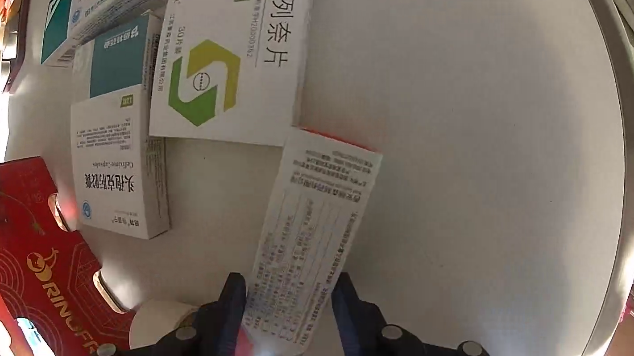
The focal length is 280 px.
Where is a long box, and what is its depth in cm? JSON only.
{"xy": [312, 239], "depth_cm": 10.5}
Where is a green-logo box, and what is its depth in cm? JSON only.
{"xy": [231, 51], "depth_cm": 10.3}
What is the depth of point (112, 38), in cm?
10.9
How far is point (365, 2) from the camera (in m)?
0.101
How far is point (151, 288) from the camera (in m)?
0.177
